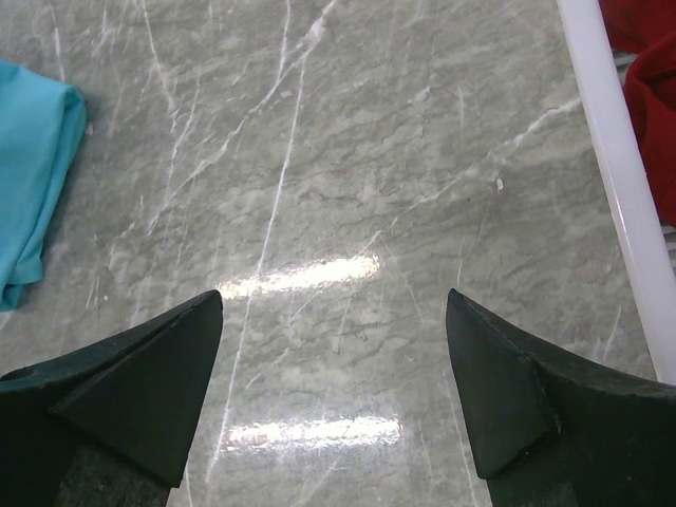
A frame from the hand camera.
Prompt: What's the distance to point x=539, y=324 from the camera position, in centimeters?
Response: ~24.9 centimeters

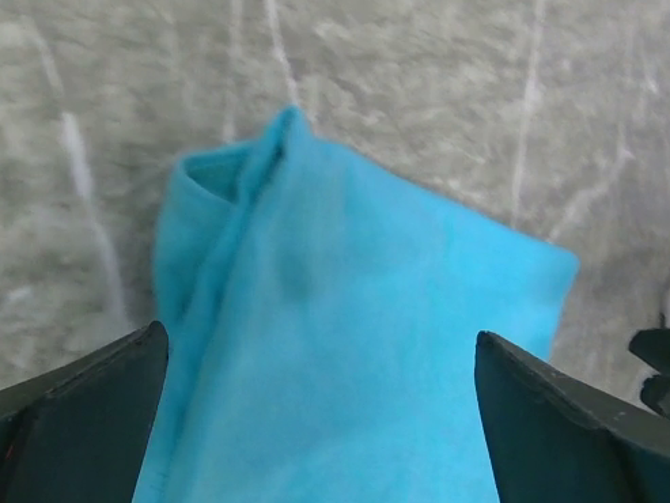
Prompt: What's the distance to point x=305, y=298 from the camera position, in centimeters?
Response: ~22.9 centimeters

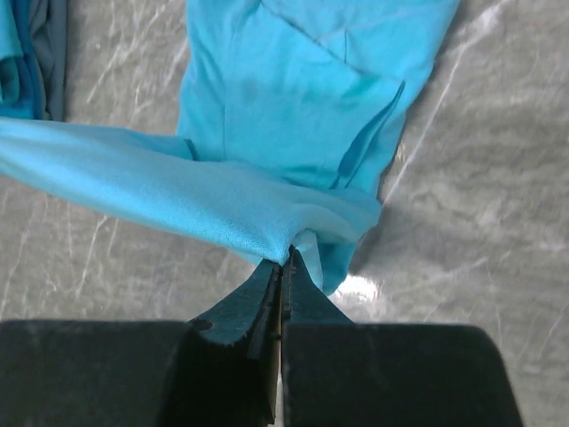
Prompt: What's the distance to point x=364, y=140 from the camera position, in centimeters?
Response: ~28.2 centimeters

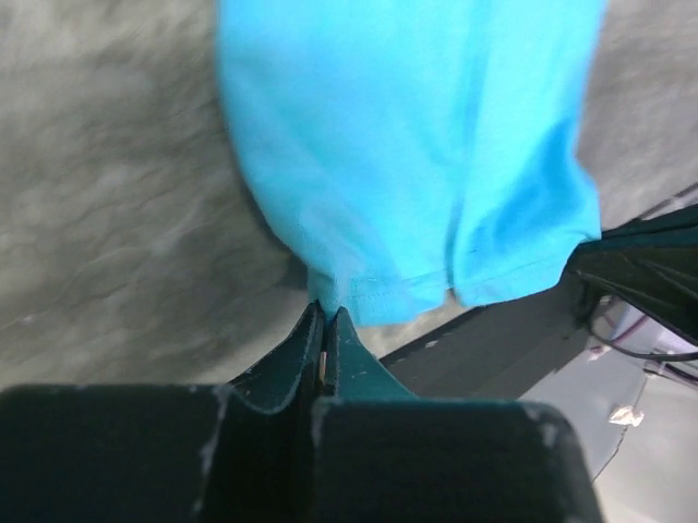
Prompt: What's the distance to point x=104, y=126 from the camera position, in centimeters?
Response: ~11.1 centimeters

